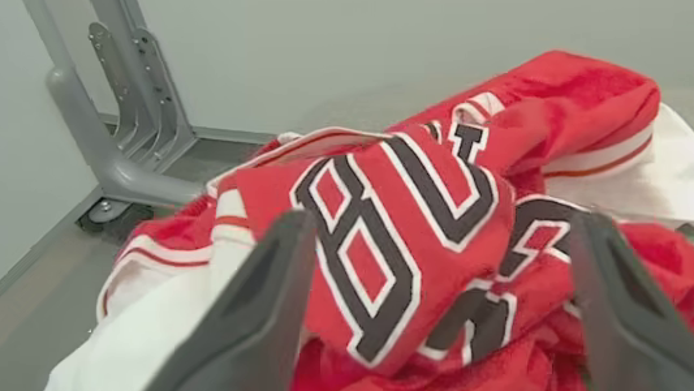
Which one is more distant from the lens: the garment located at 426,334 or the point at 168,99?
the point at 168,99
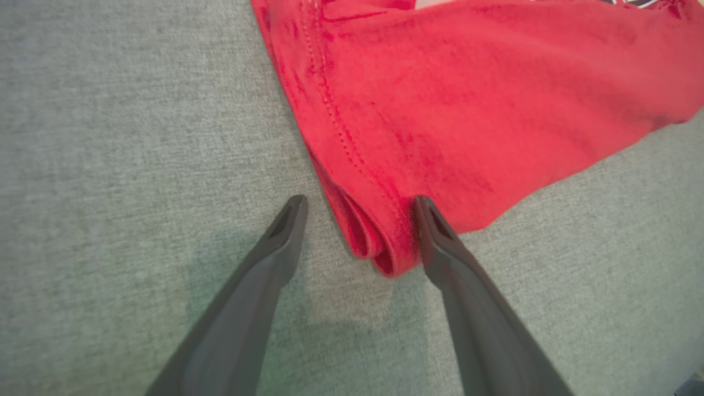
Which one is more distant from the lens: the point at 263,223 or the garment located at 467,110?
the garment located at 467,110
